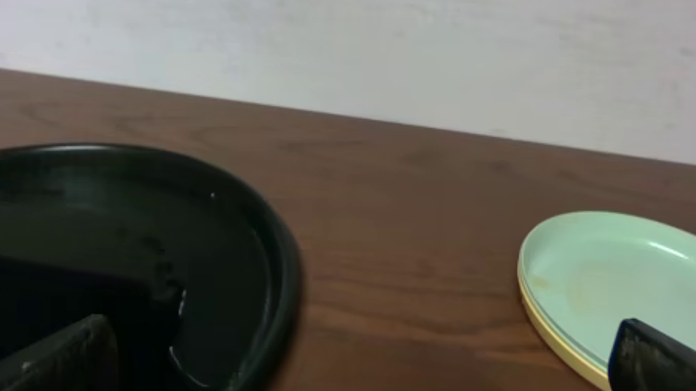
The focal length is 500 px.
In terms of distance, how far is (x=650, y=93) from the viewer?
541mm

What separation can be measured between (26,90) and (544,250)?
61.4 cm

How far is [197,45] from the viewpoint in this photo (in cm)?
60.3

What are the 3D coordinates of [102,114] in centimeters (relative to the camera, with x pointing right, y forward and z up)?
(-27.9, 56.8, 9.2)

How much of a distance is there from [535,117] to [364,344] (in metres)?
0.38

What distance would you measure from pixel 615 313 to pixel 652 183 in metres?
0.25

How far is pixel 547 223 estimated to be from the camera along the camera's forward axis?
1.302 ft

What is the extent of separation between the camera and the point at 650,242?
1.330 ft

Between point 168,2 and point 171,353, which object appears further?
point 168,2

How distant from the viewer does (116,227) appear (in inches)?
15.55

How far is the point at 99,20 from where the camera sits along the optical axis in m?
0.61

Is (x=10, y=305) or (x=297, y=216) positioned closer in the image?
(x=10, y=305)

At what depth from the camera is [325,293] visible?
35.5 cm

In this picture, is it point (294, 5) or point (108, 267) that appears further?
point (294, 5)

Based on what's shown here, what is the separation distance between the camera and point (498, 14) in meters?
0.53

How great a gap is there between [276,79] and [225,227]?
0.866 ft

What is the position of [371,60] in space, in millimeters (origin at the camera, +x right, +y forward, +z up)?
(28, 576, 157)

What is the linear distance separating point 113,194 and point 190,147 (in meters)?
0.11

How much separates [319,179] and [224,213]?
0.349ft

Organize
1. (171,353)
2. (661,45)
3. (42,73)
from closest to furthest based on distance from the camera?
(171,353) → (661,45) → (42,73)

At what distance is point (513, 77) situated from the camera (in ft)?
1.83

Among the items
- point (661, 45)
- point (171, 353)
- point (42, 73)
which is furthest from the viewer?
point (42, 73)

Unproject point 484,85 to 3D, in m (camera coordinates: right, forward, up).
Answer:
(0.157, 0.569, 0.127)
